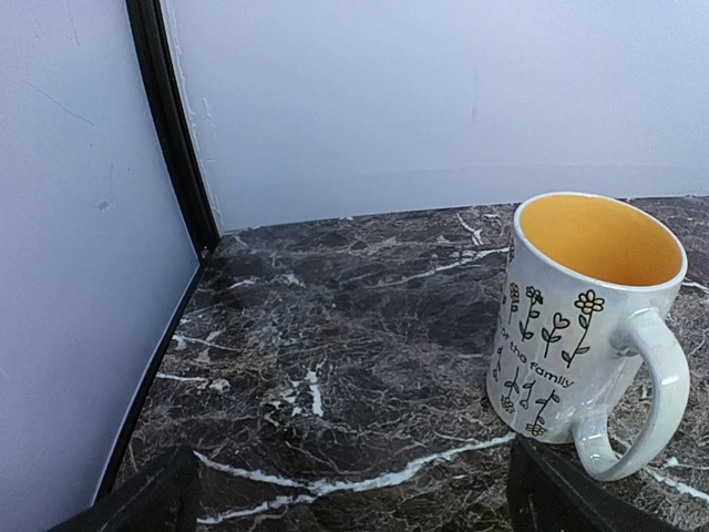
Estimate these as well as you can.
**Could you figure out which of the point at [633, 89] and the point at [455, 473] is farther away?**
The point at [633, 89]

**Quick one: depth of the point at [284, 191]?**
466 millimeters

**What's the range from the camera to the point at [321, 181]?**
457 millimeters

**Which is the more faraway one, the point at [275, 77] or the point at [213, 208]?**
The point at [213, 208]

**What's the camera's distance to the point at [455, 143]?**
426 millimeters

**Next, the distance between the point at [213, 208] and the point at [455, 473].**
425 millimeters

